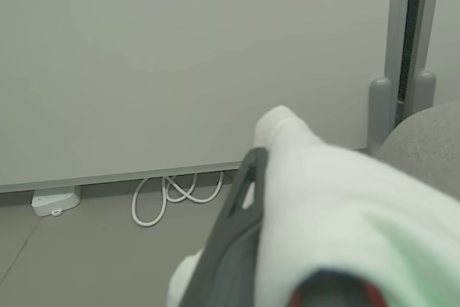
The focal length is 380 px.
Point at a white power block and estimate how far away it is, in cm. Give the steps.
Pixel: (58, 199)
Edges: (32, 204), (78, 199)
Span in pixels = √((78 − 32)² + (204 − 199)²) = 46 px
Real span ≈ 9.6 cm
Distance from the camera = focal length × real span ÷ span in pixels = 380 × 9.6 ÷ 46 = 79.3 cm
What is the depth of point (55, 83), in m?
0.66
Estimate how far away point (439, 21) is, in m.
0.63
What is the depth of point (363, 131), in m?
0.75
